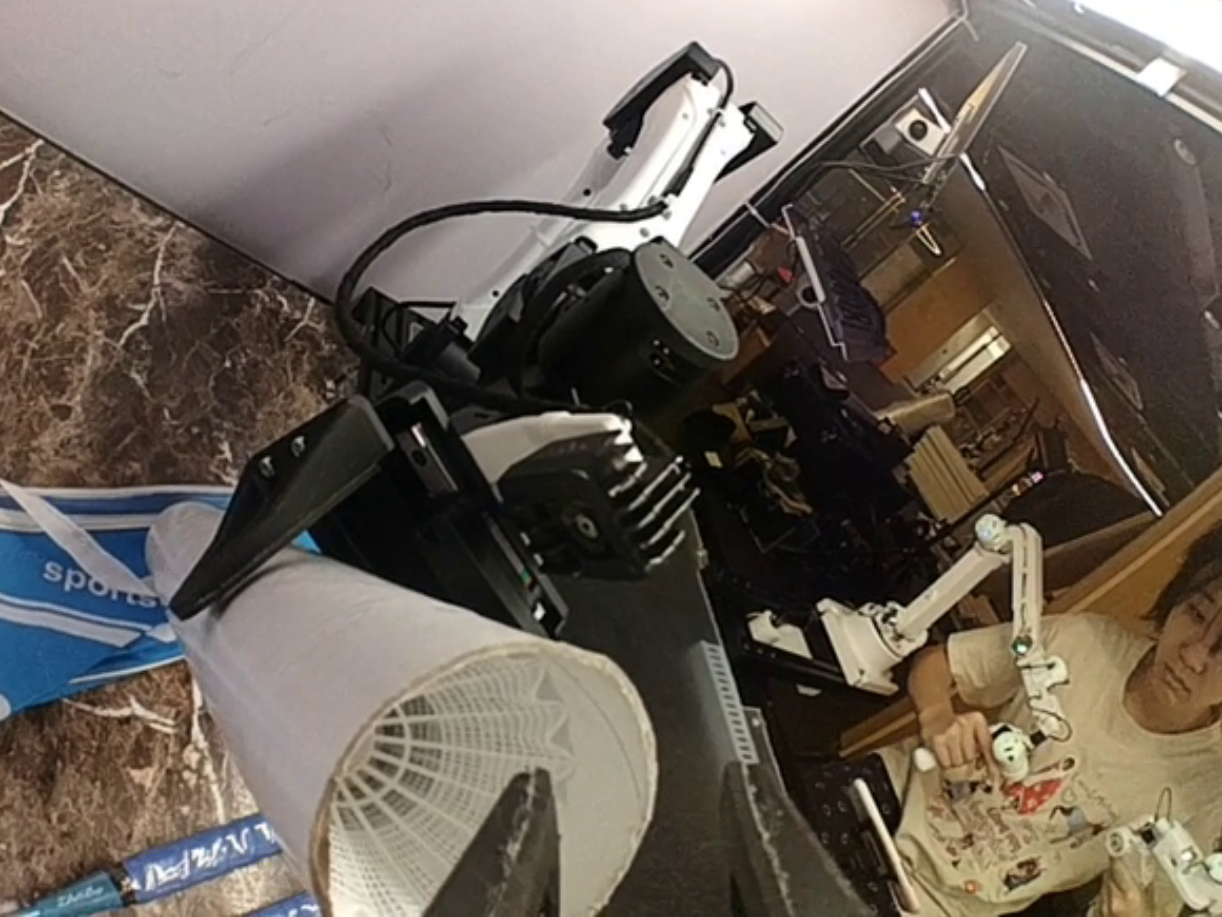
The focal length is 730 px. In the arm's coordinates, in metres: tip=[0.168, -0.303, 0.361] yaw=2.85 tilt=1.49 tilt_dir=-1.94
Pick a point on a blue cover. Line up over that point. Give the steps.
Blue cover: at (55, 633)
Going straight down, the gripper lands at: (404, 900)
Error right in the picture ~ -0.124 m
Error up in the picture ~ 0.148 m
Picture right, in the arm's axes = (cos(yaw), sin(yaw)) = (cos(2.85), sin(2.85)) = (-0.958, 0.287)
Picture up, in the arm's axes = (-sin(yaw), cos(yaw)) = (-0.287, -0.958)
Move = error right * picture right + error up * picture up = -0.124 * (-0.958, 0.287) + 0.148 * (-0.287, -0.958) = (0.076, -0.177) m
Goal = tip + move = (0.168, -0.303) + (0.076, -0.177) = (0.244, -0.480) m
Length of the move = sqrt(0.076**2 + (-0.177)**2) = 0.193 m
Lined up already (within 0.02 m)? 0.193 >= 0.02, so no
